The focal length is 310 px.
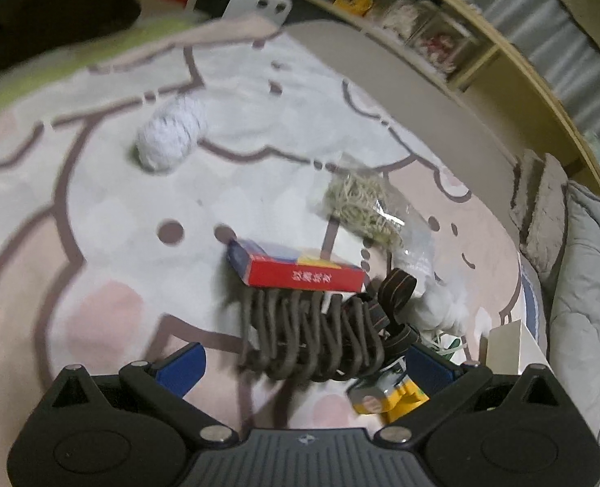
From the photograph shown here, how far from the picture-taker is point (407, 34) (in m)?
0.830

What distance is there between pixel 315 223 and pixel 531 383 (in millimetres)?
241

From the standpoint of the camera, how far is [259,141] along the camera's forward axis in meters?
0.309

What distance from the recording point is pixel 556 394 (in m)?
0.059

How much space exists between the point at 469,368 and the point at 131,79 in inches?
14.47

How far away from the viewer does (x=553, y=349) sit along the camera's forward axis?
0.466 m

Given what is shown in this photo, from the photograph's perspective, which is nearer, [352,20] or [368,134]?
[368,134]

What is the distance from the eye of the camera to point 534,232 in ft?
2.014

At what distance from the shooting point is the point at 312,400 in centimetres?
20.4

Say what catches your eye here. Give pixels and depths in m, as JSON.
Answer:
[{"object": "red box", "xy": [302, 276], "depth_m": 0.202}, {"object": "white yarn ball", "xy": [167, 140], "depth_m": 0.211}]

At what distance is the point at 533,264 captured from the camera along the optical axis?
62.8cm

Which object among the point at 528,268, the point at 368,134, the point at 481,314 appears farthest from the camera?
the point at 528,268

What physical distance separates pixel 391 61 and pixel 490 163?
1.352ft

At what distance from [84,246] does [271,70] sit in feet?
1.132

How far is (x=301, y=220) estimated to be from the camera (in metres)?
0.285

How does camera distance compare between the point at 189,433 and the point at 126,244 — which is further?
the point at 126,244

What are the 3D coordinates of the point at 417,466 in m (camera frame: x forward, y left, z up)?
(0.044, -0.023, -0.043)

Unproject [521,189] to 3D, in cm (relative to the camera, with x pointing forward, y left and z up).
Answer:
(74.7, -67.3, 18.7)
